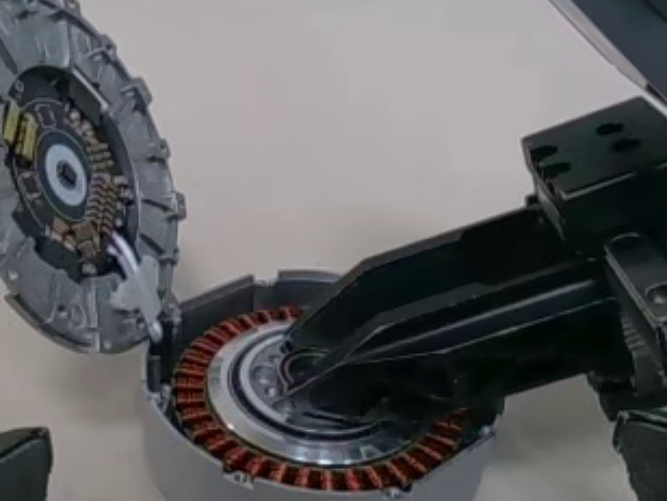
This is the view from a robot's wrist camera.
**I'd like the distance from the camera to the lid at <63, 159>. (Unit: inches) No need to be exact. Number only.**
8

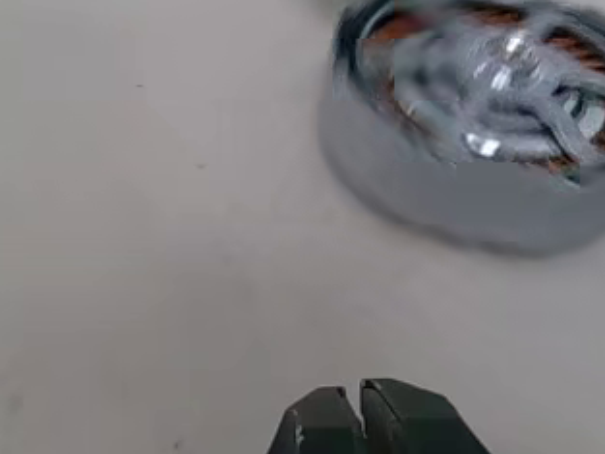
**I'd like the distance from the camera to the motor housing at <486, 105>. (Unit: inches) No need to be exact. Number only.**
7

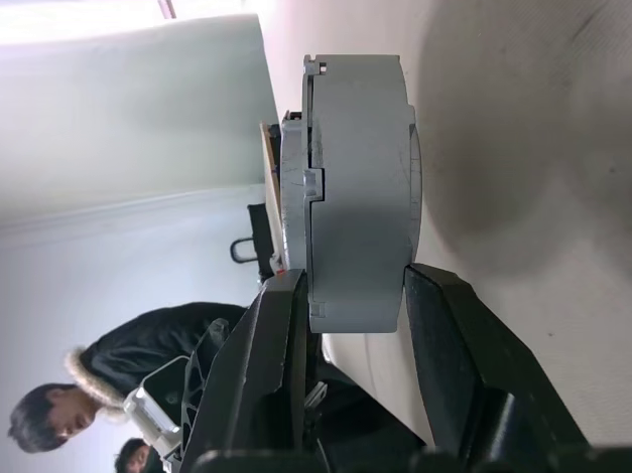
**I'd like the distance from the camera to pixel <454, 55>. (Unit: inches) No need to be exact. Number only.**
5

